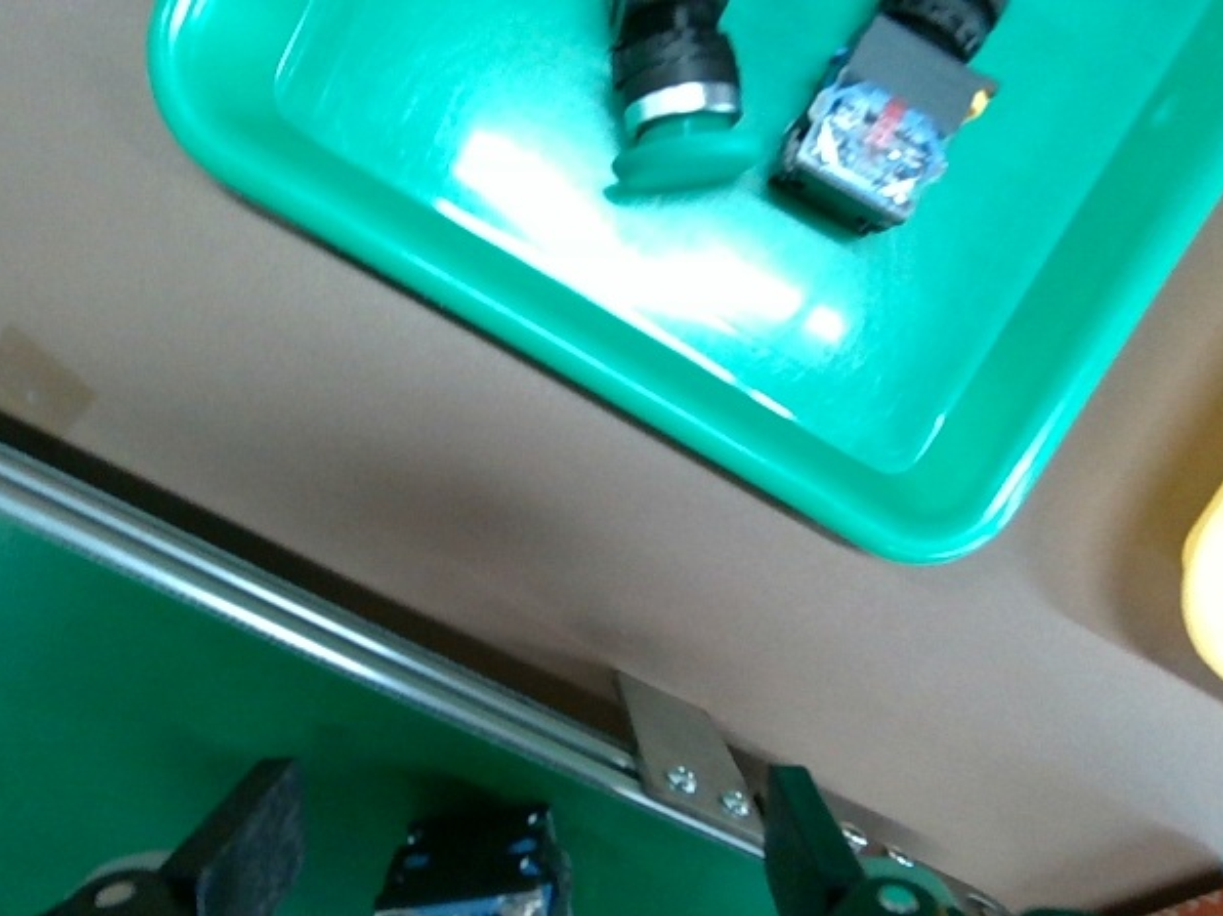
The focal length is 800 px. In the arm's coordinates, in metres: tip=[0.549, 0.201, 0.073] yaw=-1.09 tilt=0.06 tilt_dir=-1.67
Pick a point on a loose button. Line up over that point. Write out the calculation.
Loose button: pixel (470, 912)
Where the gripper would land: (541, 756)
Gap right in the picture ≈ -0.014 m
Gap up in the picture ≈ -0.019 m
Picture right, in the arm's axes = (cos(yaw), sin(yaw)) = (cos(-1.09), sin(-1.09)) = (0.462, -0.887)
Picture up, in the arm's axes = (-sin(yaw), cos(yaw)) = (0.887, 0.462)
Move = gap right · picture right + gap up · picture up = -0.014 · (0.462, -0.887) + (-0.019) · (0.887, 0.462) = (-0.023, 0.004) m
Target = tip + move = (0.549, 0.201) + (-0.023, 0.004) = (0.526, 0.205) m
Distance to move = √((-0.023)² + 0.004²) = 0.023 m
Lined up already (within 0.02 m)? 0.023 ≥ 0.02, so no
